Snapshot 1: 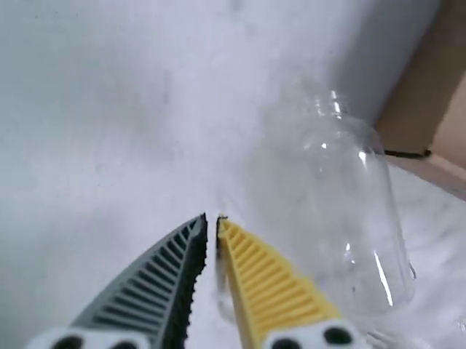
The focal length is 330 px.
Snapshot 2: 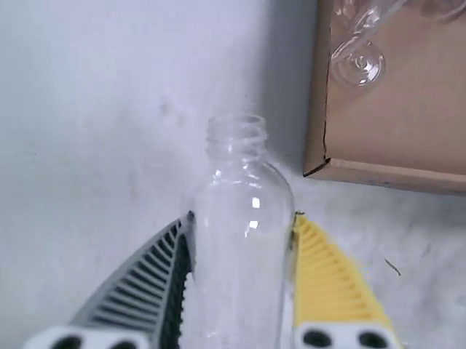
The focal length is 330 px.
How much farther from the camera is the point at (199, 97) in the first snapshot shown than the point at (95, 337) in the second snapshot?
97 mm
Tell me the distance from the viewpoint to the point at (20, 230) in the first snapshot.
174 mm
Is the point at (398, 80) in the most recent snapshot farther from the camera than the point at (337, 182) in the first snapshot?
yes
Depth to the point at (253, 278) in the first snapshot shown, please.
102 mm
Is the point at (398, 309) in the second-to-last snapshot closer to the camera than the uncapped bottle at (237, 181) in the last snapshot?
no
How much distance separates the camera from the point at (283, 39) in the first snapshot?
169 mm
